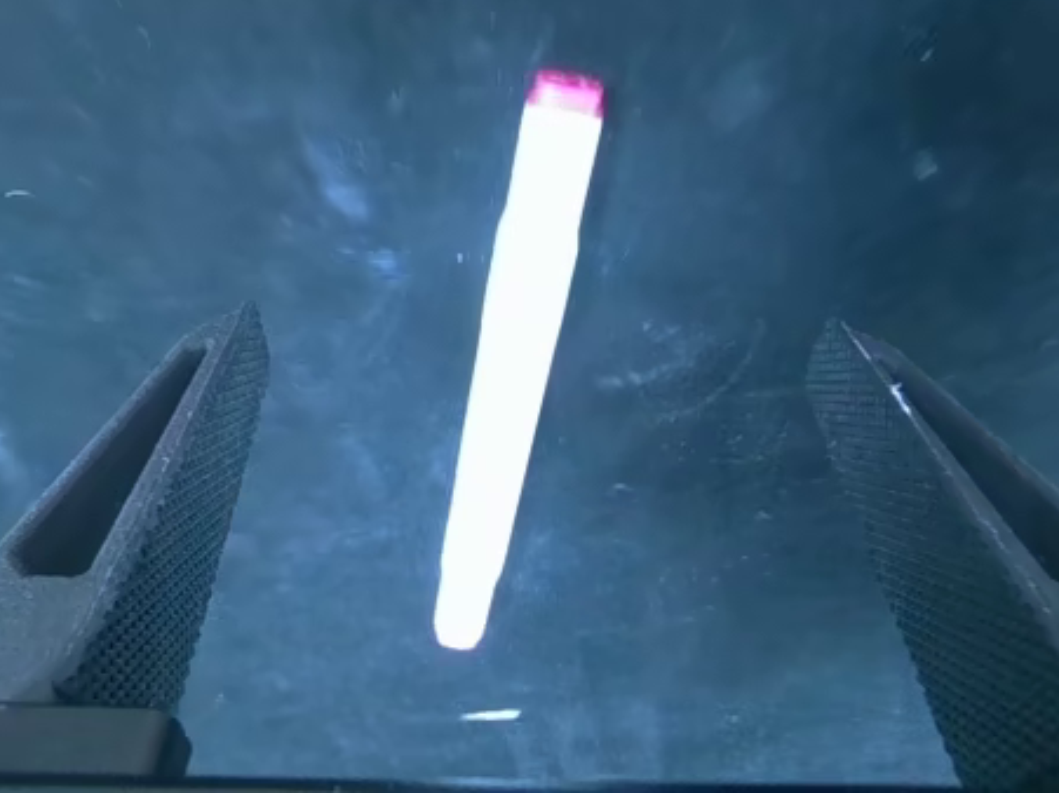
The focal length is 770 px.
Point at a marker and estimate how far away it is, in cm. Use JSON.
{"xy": [515, 350], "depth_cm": 16.5}
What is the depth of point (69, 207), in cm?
16.2
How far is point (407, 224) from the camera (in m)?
0.160
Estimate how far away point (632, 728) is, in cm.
25.3
